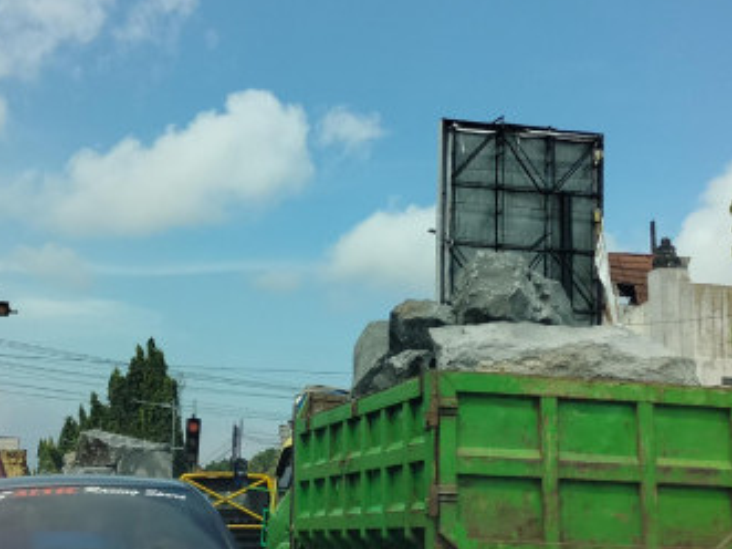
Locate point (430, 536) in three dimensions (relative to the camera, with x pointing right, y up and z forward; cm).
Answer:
(40, -166, 803)

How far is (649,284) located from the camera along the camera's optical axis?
42.8 m

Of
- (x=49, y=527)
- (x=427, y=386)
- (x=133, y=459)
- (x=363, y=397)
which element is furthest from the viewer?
(x=133, y=459)

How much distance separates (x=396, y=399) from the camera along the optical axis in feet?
29.4

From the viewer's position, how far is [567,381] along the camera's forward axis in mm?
8438

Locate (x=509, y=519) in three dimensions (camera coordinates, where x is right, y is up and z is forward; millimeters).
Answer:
(916, -1561, 8139)

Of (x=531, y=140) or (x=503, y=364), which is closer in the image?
(x=503, y=364)

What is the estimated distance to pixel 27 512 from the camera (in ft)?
19.8

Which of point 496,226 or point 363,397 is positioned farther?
point 496,226

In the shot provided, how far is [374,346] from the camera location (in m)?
12.4

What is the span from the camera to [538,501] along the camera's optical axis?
821 cm

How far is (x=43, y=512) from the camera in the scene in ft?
19.8

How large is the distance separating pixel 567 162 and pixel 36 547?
1589cm

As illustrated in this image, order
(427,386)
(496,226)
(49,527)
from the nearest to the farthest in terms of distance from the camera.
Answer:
(49,527) → (427,386) → (496,226)

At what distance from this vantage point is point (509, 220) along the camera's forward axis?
66.0ft

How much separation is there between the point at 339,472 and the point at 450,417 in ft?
8.84

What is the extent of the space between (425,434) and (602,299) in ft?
42.3

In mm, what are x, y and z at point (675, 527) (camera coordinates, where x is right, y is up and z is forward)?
(2035, -1669, 8445)

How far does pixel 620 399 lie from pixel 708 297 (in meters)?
35.2

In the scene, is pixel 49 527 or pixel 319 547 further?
pixel 319 547

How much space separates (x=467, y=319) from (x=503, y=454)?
3.00m

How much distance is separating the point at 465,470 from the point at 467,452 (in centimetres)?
12

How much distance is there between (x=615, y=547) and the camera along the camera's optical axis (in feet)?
27.2
